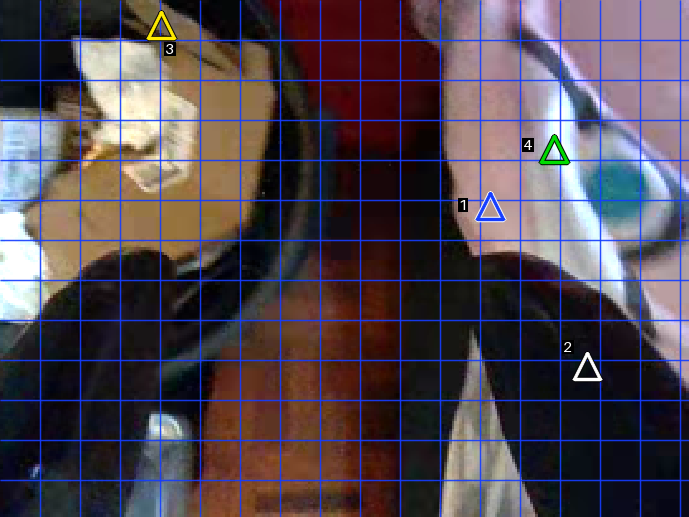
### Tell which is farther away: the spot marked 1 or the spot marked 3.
I think the spot marked 3.

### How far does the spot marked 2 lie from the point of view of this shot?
7.0 cm or so.

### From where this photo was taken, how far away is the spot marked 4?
24.2 cm, roughly.

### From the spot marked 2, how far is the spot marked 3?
Just about 40.1 cm.

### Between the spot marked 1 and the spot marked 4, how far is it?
~4.1 cm

